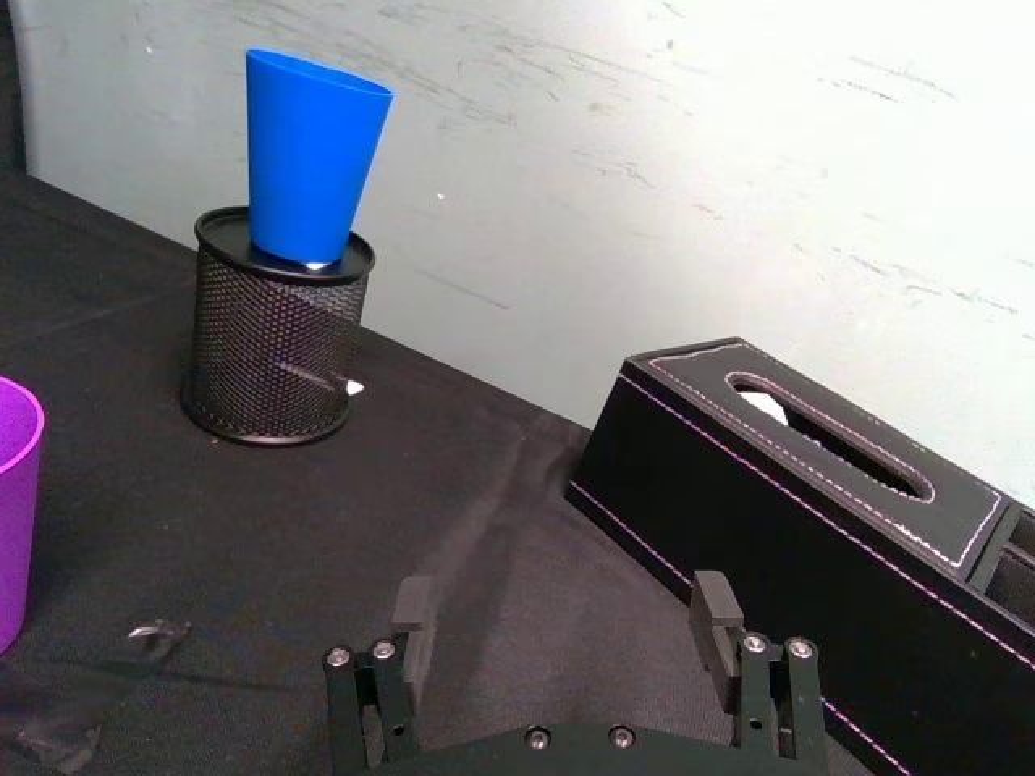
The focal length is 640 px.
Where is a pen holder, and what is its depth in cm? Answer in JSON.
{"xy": [275, 322], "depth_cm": 28.7}
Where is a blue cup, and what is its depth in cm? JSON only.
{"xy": [314, 113], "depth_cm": 25.7}
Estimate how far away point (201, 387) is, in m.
0.315
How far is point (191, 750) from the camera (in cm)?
19.4
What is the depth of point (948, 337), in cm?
57.2
